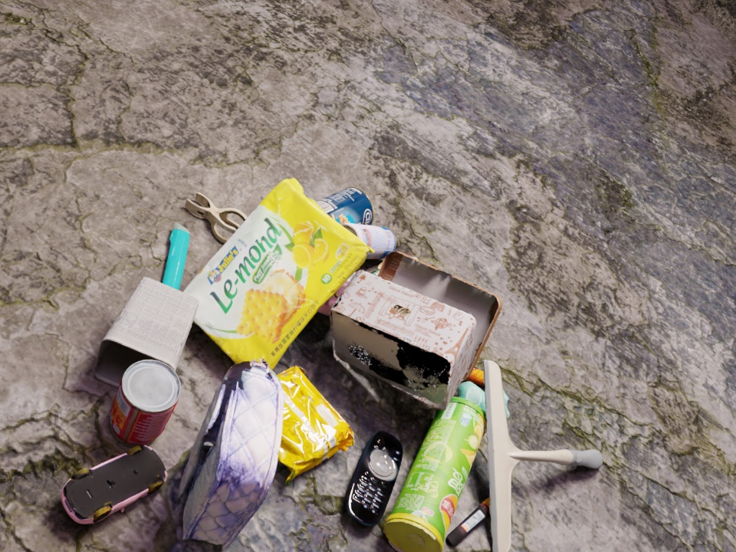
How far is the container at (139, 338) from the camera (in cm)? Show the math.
Endpoints: (160, 282), (115, 386)
Actual span ~ 13.8 cm
Apparent span = sqrt((160 - 115)**2 + (386 - 282)**2) = 113 px
Focal length ~ 700 px
Distance = focal length * actual span / apparent span = 700 * 13.8 / 113 = 85.5 cm
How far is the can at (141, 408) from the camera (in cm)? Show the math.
Endpoints: (159, 360), (130, 445)
Actual span ~ 10.1 cm
Apparent span = sqrt((159 - 130)**2 + (445 - 360)**2) = 90 px
Distance = focal length * actual span / apparent span = 700 * 10.1 / 90 = 78.6 cm
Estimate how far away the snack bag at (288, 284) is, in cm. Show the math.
Endpoints: (329, 215), (216, 343)
Actual span ~ 22.5 cm
Apparent span = sqrt((329 - 216)**2 + (343 - 215)**2) = 171 px
Distance = focal length * actual span / apparent span = 700 * 22.5 / 171 = 92.1 cm
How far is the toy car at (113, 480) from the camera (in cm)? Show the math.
Endpoints: (63, 508), (162, 461)
Actual span ~ 11.7 cm
Apparent span = sqrt((162 - 63)**2 + (508 - 461)**2) = 110 px
Distance = focal length * actual span / apparent span = 700 * 11.7 / 110 = 74.5 cm
